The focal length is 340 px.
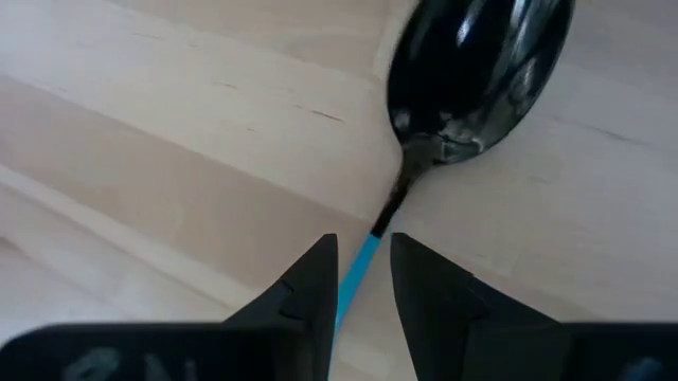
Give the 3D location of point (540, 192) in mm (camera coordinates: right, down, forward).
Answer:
(63, 0, 106)

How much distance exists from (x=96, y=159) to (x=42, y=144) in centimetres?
3.6

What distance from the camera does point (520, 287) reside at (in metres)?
0.113

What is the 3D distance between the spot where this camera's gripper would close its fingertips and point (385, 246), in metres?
0.017

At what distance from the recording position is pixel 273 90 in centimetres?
12.8

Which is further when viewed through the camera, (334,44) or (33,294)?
(33,294)

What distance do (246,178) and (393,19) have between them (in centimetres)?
7.9

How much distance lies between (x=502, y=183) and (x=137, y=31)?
154mm

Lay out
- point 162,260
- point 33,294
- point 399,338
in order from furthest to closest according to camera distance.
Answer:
point 33,294 > point 162,260 > point 399,338

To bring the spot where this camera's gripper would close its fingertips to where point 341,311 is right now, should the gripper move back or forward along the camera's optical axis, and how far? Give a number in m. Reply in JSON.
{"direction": "forward", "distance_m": 0.026}

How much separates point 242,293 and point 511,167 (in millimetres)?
117

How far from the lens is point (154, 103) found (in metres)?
0.146

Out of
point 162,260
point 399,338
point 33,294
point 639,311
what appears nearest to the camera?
point 639,311

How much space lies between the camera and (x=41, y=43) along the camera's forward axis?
0.524 feet

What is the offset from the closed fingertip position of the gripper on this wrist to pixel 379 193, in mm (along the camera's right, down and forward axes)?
(4, -18, 13)

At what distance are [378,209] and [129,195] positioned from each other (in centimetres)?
11.7

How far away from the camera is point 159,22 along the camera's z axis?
0.454 ft

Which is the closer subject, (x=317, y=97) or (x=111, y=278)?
(x=317, y=97)

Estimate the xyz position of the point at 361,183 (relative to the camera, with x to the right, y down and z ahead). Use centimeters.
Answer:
(0.8, -0.3, 12.4)

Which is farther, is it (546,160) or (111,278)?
(111,278)

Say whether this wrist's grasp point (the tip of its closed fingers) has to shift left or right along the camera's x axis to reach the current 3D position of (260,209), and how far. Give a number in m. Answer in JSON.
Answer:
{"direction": "left", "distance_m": 0.042}

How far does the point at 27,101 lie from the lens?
0.169 m

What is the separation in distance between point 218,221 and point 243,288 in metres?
0.031

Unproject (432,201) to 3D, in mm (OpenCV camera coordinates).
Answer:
(32, 4, 117)

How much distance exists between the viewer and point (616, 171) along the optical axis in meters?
0.099

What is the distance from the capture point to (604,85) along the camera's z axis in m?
0.097

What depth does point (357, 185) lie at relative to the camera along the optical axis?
0.408 ft
